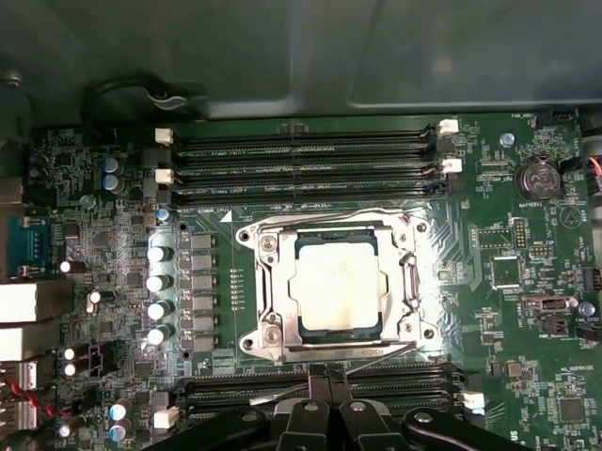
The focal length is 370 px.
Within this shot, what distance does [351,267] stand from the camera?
0.189 meters

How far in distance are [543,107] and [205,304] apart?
0.693 ft

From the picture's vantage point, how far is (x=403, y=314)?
191mm

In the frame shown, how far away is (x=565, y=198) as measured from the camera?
0.204 meters

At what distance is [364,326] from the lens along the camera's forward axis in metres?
0.187

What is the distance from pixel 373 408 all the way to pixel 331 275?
84 mm

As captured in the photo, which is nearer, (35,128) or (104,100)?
(104,100)

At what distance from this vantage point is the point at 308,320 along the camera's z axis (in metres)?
0.187

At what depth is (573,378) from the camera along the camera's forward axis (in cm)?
19.7

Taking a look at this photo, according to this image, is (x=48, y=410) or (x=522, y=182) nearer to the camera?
(x=48, y=410)

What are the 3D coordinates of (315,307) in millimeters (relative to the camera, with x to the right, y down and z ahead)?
(8, 39, 187)

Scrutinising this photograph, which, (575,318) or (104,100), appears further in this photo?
(575,318)

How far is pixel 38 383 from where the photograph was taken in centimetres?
17.5

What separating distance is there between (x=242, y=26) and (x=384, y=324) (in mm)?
147

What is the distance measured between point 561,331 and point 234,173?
19.1 cm

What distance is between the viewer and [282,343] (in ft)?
0.622

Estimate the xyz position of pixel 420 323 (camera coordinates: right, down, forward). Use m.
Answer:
(0.063, 0.049, 0.195)

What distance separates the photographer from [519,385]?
19.4 cm

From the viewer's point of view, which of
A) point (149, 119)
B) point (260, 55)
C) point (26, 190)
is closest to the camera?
point (260, 55)

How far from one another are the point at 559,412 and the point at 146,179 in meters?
0.249

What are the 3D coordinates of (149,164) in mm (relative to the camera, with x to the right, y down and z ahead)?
(-78, -34, 193)

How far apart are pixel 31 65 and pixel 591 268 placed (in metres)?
0.279

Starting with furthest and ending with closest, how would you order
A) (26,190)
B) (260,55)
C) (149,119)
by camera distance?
(149,119)
(26,190)
(260,55)
